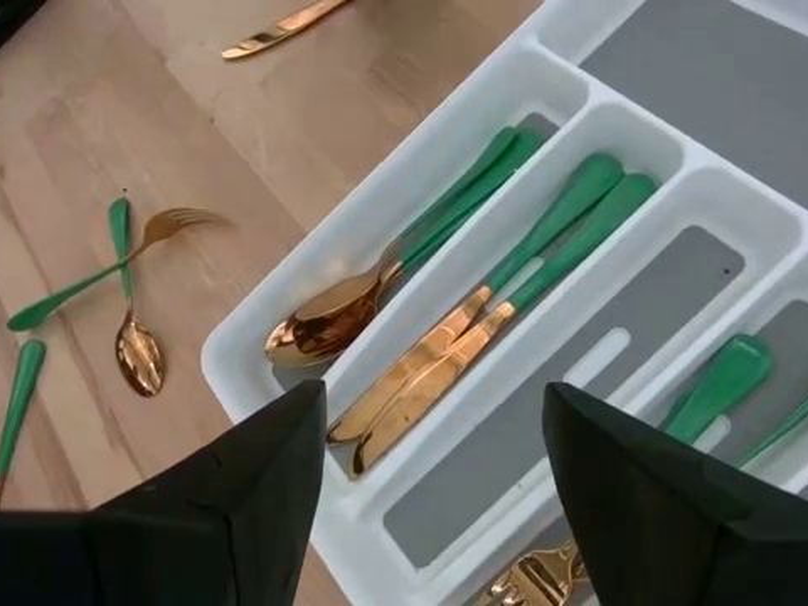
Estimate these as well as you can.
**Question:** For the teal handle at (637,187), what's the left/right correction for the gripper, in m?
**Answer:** Right: 0.123 m

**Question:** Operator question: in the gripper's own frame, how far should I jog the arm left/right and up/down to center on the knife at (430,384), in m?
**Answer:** Right: 0.013 m, then down: 0.093 m

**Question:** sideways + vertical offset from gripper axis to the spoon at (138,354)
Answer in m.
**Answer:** Left: 0.187 m, then down: 0.112 m

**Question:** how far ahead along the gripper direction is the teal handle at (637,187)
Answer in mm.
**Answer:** 198 mm

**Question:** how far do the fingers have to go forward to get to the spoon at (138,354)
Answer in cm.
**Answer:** 25.3 cm

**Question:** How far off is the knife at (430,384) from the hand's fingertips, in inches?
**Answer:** 7.8 in

